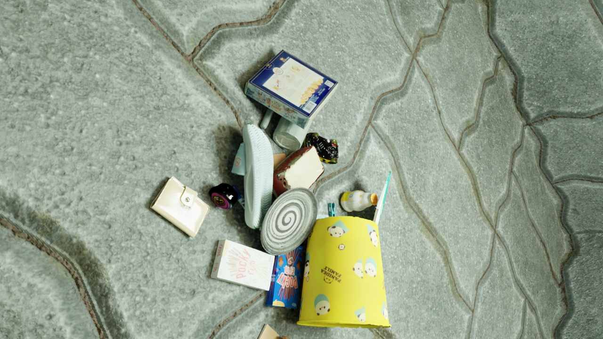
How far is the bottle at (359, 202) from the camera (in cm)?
128.0
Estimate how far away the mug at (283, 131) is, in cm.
113.4
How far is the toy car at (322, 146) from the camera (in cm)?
123.9
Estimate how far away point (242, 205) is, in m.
1.02
